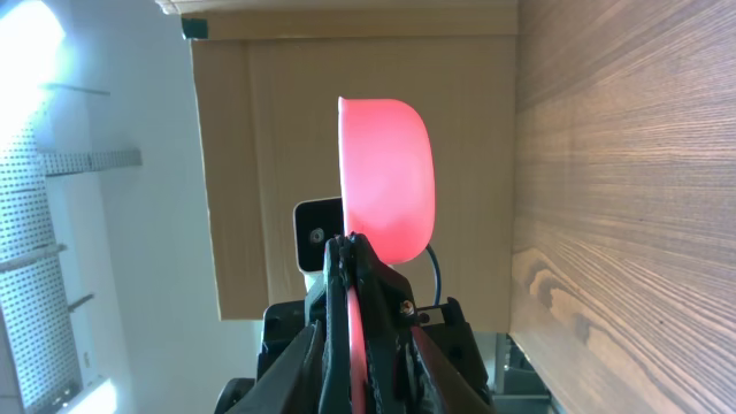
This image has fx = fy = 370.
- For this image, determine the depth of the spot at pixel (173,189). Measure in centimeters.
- 231.6 centimeters
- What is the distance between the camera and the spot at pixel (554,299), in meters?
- 0.646 meters
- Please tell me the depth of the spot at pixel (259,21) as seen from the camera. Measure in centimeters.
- 79.3 centimeters
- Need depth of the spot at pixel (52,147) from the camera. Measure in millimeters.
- 1991 millimeters
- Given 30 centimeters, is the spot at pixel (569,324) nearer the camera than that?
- Nope
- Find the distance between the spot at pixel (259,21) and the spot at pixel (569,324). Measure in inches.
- 32.6 inches
